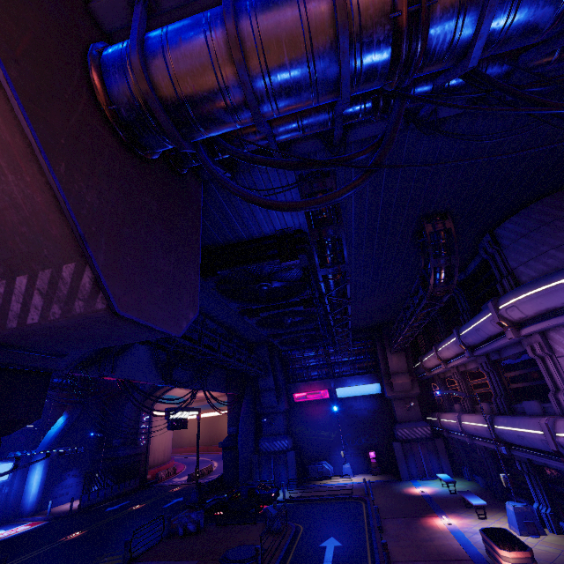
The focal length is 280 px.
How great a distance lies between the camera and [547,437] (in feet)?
33.3

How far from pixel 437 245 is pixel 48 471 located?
3853 cm

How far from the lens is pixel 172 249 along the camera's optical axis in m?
6.05

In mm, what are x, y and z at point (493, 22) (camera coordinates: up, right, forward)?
(3735, 3038, 4059)

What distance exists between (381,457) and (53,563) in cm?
2506

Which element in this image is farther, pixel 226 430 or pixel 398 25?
pixel 226 430

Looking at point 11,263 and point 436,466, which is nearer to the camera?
point 11,263

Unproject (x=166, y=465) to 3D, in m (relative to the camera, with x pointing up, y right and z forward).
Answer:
(-26.39, -16.64, 40.50)

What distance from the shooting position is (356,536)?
14555 mm

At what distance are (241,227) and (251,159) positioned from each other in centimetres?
579

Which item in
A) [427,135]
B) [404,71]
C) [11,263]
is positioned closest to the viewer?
[11,263]

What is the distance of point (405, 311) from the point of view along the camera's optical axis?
693 inches

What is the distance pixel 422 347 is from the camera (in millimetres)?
28562

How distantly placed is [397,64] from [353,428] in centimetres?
3095

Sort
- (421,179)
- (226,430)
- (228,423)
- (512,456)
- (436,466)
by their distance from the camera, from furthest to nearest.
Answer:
(226,430), (228,423), (436,466), (512,456), (421,179)

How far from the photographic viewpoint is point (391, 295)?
20.1m

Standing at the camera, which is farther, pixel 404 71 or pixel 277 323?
pixel 277 323

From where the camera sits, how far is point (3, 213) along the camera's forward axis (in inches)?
152

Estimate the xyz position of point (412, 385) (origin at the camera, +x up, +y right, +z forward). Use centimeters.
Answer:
(-963, 1217, 2623)

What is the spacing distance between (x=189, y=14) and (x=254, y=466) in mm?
30202

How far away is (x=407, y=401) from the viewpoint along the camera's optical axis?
26.0m

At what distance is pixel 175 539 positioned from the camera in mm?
16125

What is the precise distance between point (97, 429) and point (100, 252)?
129ft
